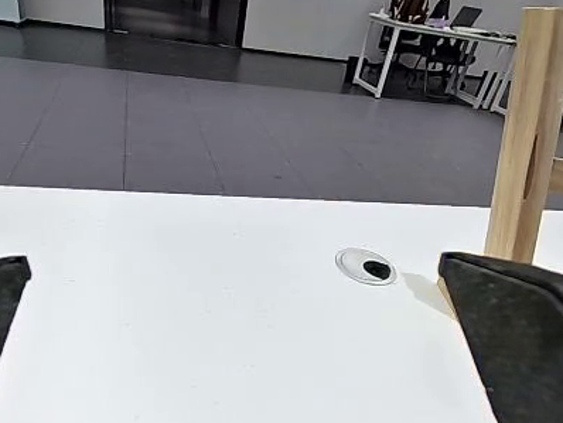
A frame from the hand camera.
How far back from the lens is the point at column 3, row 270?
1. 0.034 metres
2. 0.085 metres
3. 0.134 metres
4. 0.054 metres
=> 2
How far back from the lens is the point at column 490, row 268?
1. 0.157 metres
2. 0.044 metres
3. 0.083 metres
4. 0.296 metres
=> 3
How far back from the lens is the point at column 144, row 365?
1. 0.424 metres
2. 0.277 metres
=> 2
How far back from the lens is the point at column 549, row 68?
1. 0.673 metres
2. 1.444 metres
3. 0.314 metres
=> 3
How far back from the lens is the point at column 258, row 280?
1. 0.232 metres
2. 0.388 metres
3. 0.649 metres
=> 2
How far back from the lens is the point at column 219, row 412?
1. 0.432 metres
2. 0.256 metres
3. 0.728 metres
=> 2
